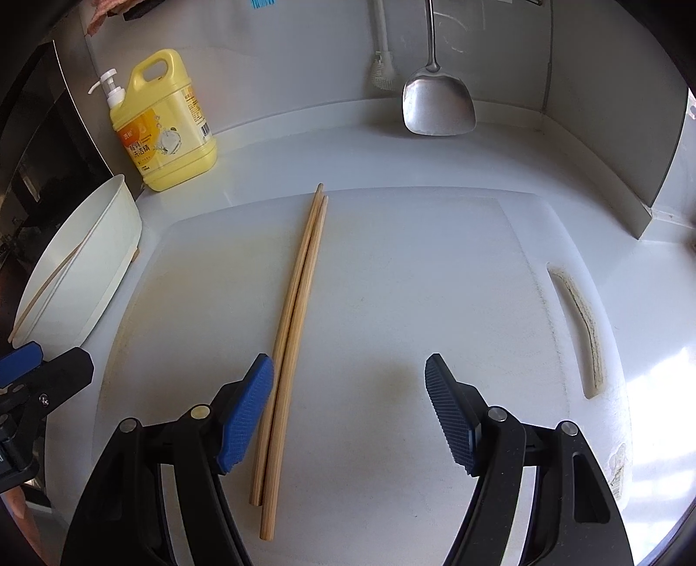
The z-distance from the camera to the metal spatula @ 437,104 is 250 millimeters.
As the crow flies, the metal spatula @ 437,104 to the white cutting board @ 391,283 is 256 millimeters.
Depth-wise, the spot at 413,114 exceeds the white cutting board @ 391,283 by 105 millimeters.
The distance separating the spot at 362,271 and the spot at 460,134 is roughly 277 millimeters.
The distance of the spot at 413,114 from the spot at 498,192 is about 154 millimeters.
